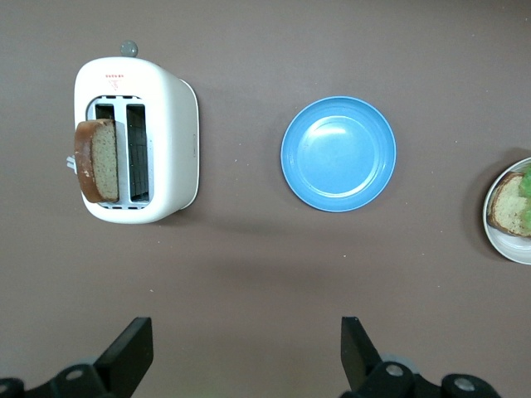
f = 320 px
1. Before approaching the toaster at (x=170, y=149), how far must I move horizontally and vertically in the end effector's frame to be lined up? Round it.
0.12 meters to the left, 0.11 meters up
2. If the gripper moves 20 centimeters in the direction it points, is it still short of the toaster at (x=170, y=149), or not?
Yes
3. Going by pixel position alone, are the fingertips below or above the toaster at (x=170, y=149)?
Below
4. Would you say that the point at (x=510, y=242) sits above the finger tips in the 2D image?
Yes
